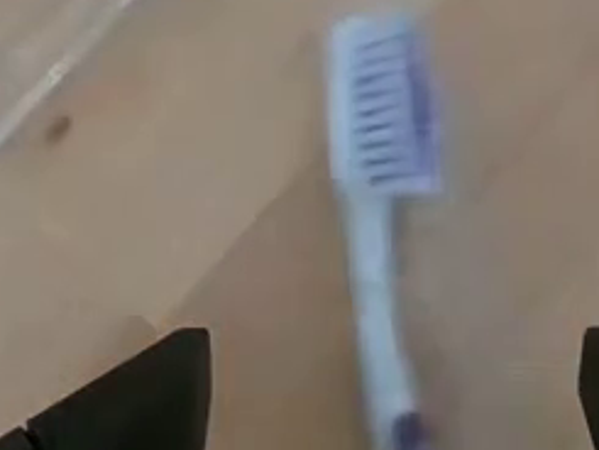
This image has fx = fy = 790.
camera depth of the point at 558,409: 13.0 centimeters
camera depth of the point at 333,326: 13.3 centimeters
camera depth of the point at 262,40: 13.9 centimeters
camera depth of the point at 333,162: 13.4 centimeters
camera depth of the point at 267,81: 13.8 centimeters
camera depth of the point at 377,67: 13.1 centimeters
